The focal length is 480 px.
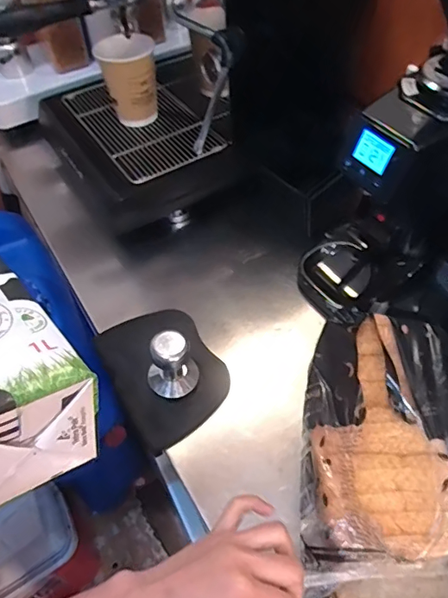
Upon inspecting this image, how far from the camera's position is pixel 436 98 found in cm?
50.0

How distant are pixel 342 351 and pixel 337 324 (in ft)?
0.102

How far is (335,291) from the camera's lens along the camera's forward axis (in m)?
0.613

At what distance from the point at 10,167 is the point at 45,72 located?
211 mm

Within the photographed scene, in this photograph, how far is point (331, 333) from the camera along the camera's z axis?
456mm

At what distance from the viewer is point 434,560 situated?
358 millimetres

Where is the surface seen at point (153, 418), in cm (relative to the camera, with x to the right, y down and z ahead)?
(-8.0, 13.4, 54.9)

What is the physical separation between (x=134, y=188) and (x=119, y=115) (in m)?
0.158

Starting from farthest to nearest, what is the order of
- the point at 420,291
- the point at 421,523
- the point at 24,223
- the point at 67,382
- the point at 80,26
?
the point at 80,26 → the point at 24,223 → the point at 420,291 → the point at 421,523 → the point at 67,382

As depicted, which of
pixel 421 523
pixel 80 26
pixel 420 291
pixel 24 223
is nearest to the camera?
pixel 421 523

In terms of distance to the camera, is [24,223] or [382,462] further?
[24,223]

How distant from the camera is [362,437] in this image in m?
0.417

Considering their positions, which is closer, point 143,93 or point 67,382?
point 67,382

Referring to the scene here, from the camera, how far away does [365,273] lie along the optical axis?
1.962 feet

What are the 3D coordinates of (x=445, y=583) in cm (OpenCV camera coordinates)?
(18.0, 23.1, 39.5)

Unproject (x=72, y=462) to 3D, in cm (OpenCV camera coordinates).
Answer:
(-8.5, 9.2, 27.3)

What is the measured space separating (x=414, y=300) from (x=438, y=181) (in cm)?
16.0

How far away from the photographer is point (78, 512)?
1.266m

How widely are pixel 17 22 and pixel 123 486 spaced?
109.4 cm

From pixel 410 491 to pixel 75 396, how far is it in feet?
0.914

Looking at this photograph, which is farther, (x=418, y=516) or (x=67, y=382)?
(x=418, y=516)

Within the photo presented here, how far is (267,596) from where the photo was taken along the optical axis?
0.305m

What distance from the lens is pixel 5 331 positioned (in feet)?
0.835
